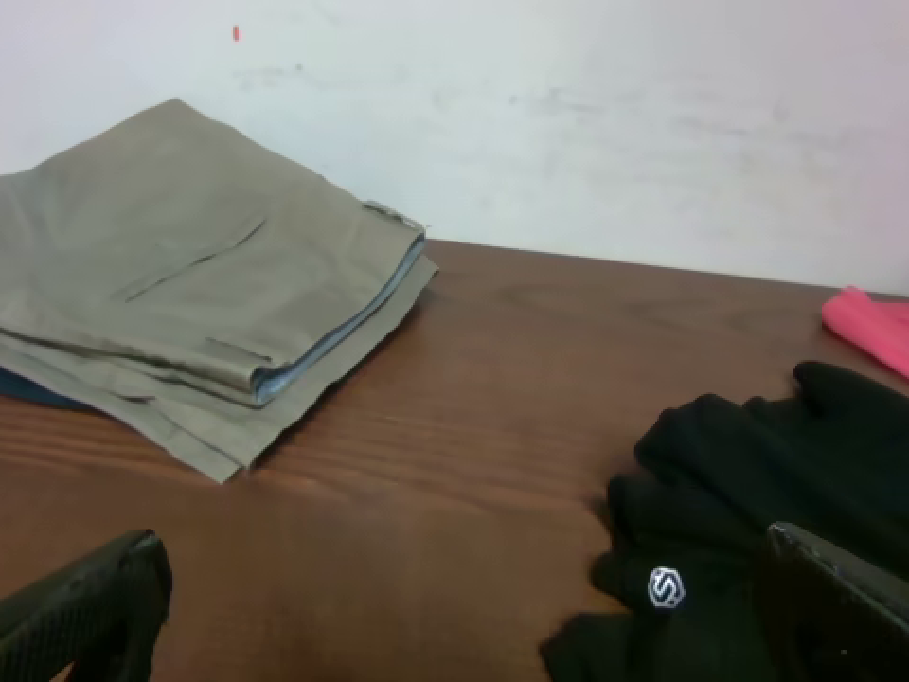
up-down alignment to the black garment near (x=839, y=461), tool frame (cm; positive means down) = 15.2
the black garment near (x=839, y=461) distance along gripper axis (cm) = 22.7
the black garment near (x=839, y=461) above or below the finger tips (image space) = above
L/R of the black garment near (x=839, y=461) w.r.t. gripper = right
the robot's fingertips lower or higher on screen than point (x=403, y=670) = higher
